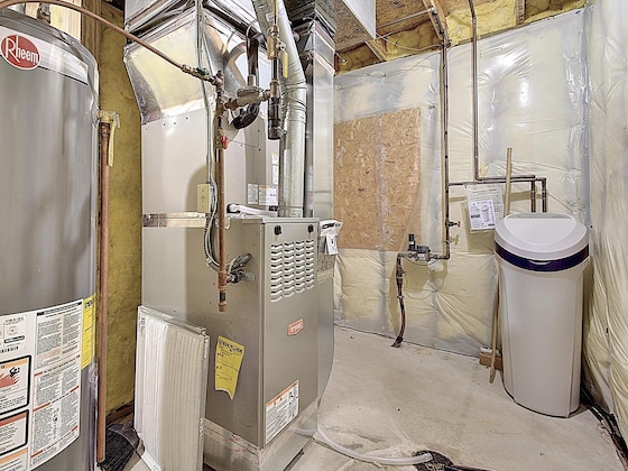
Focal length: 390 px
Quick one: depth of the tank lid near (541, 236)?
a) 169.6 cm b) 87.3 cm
a)

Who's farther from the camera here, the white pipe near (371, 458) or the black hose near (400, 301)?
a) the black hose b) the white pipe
a)

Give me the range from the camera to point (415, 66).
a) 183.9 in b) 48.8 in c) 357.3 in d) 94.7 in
d)

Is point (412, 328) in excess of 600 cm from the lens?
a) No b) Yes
a)

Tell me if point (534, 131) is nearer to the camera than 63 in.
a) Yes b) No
b)

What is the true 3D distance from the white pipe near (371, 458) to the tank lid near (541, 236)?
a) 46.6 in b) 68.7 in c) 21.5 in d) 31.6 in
a)

